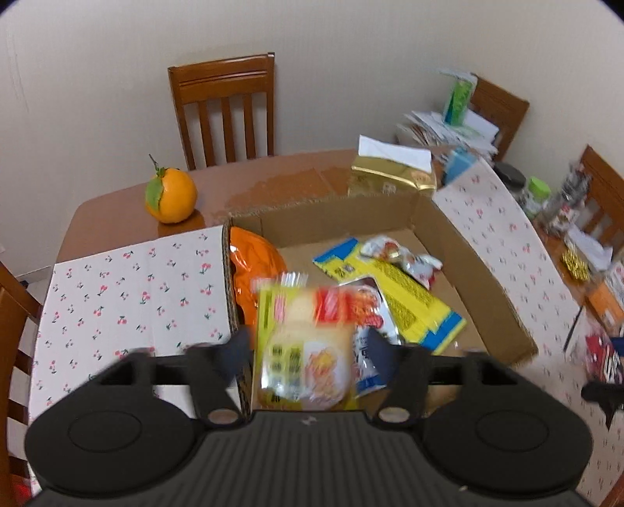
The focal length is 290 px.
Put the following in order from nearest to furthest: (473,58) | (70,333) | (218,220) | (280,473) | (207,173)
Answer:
(280,473)
(70,333)
(218,220)
(207,173)
(473,58)

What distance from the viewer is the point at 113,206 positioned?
427 millimetres

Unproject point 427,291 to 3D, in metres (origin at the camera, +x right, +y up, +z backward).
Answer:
(0.127, -0.032, -0.291)

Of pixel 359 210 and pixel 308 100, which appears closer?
pixel 359 210

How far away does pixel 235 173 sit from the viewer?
492 millimetres

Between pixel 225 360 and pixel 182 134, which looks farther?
pixel 182 134

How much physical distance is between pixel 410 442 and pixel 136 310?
332 mm

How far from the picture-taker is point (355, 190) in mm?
431

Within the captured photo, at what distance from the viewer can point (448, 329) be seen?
260mm

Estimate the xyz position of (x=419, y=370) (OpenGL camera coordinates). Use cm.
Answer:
(3.4, -3.3, -8.0)

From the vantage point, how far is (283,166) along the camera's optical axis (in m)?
0.513

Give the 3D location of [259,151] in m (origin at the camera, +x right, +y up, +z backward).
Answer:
(-0.197, 0.449, -1.105)

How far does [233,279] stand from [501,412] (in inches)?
9.30

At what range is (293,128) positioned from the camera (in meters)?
1.138

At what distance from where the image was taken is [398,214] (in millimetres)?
368

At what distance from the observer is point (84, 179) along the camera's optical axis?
0.941 metres

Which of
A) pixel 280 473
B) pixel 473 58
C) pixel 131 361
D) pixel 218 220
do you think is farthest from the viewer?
pixel 473 58

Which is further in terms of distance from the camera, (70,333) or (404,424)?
(70,333)

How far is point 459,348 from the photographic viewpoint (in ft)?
0.859

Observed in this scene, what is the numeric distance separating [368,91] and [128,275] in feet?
3.898

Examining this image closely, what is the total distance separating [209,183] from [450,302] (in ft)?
1.363

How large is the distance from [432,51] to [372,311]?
52.71 inches

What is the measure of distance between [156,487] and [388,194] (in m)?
0.355
